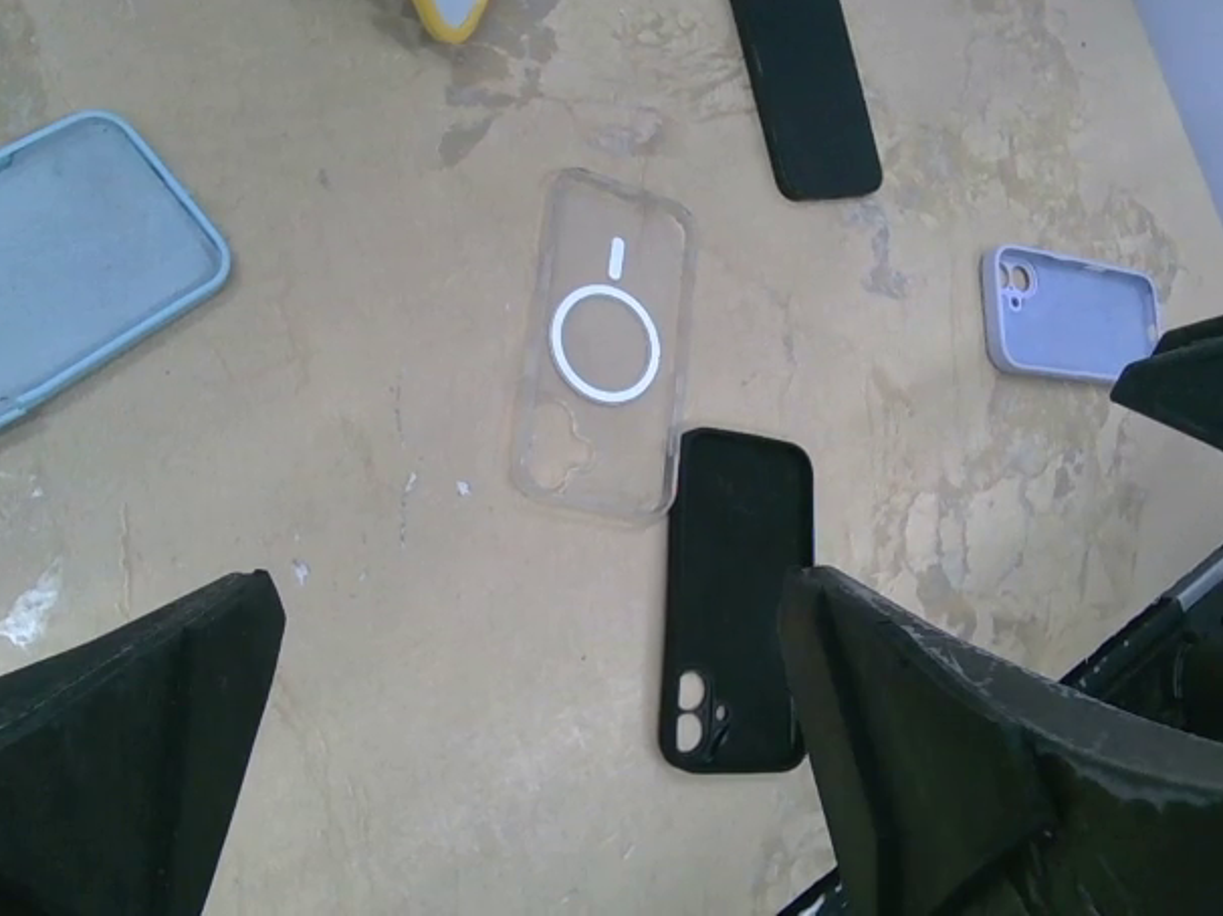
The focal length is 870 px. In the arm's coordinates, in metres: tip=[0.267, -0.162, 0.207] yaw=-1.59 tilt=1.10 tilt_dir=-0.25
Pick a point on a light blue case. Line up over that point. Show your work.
Light blue case: at (15, 271)
Where the gripper would land: (335, 608)
Error right in the picture ~ -0.116 m
Error up in the picture ~ 0.110 m
Picture right, in the arm's axes = (cos(yaw), sin(yaw)) = (cos(-1.59), sin(-1.59)) = (-0.019, -1.000)
Picture up, in the arm's axes = (-sin(yaw), cos(yaw)) = (1.000, -0.019)
Move = error right * picture right + error up * picture up = -0.116 * (-0.019, -1.000) + 0.110 * (1.000, -0.019) = (0.112, 0.114) m
Target = tip + move = (0.267, -0.162) + (0.112, 0.114) = (0.379, -0.048) m
Length of the move = sqrt(0.112**2 + 0.114**2) = 0.160 m
Lined up to begin with (within 0.02 m)? 0.160 >= 0.02, so no
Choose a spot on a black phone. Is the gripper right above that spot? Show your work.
Black phone: at (782, 77)
Where the gripper would land: (335, 608)
Error right in the picture ~ 0.211 m
Error up in the picture ~ 0.279 m
Picture right, in the arm's axes = (cos(yaw), sin(yaw)) = (cos(-1.59), sin(-1.59)) = (-0.019, -1.000)
Picture up, in the arm's axes = (-sin(yaw), cos(yaw)) = (1.000, -0.019)
Move = error right * picture right + error up * picture up = 0.211 * (-0.019, -1.000) + 0.279 * (1.000, -0.019) = (0.275, -0.216) m
Target = tip + move = (0.267, -0.162) + (0.275, -0.216) = (0.542, -0.378) m
Length of the move = sqrt(0.275**2 + (-0.216)**2) = 0.350 m
Lined up (within 0.02 m)? 0.350 >= 0.02, so no
